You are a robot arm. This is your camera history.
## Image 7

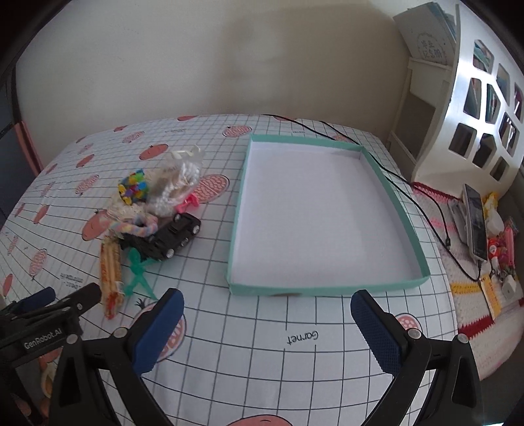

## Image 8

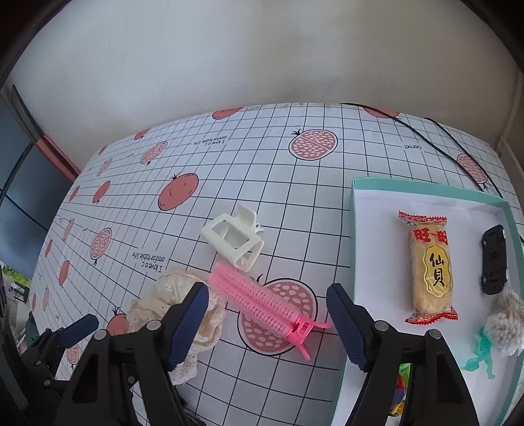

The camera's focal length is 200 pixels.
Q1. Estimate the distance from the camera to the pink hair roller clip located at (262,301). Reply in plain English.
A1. The camera is 14.4 centimeters from the pink hair roller clip located at (262,301).

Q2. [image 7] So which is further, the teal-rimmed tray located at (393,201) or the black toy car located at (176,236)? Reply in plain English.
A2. That would be the teal-rimmed tray.

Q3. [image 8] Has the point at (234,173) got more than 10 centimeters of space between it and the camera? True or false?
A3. True.

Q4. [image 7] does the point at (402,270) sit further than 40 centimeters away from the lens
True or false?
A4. False.

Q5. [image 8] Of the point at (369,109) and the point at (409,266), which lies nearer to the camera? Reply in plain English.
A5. Pretty sure it's the point at (409,266).

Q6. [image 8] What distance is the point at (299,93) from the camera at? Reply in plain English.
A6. The camera is 35.1 centimeters from the point at (299,93).

